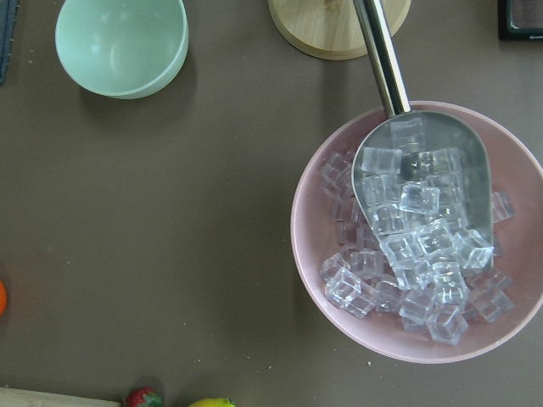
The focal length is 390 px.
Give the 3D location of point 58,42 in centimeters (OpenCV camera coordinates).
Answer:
(-21.3, -15.9, 39.0)

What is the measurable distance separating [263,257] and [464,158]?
210mm

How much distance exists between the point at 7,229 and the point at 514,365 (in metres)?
0.55

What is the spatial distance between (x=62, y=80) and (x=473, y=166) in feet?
1.43

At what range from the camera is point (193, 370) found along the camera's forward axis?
0.40 meters

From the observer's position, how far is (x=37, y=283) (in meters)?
0.43

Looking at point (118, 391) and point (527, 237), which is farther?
point (118, 391)

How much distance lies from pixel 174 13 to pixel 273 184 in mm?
201

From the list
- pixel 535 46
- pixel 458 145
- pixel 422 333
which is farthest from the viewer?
pixel 535 46

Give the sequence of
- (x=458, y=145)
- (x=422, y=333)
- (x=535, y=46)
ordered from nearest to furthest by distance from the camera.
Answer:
(x=458, y=145), (x=422, y=333), (x=535, y=46)

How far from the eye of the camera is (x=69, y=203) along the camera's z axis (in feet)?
1.42

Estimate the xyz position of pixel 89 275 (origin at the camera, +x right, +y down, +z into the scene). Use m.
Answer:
(-0.198, 0.080, 0.424)

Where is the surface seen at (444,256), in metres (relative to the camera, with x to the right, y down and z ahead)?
(0.133, 0.042, 0.302)

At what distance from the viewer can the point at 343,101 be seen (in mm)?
412

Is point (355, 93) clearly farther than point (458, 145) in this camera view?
Yes

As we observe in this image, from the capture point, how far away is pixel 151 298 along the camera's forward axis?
41.5 cm

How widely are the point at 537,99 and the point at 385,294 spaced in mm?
256

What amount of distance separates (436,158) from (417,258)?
0.08 meters

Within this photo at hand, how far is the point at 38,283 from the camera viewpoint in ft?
1.41

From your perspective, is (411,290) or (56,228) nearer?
(411,290)

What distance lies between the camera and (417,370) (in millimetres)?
382

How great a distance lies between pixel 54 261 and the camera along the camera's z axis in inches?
16.92

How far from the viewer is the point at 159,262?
41.7 centimetres
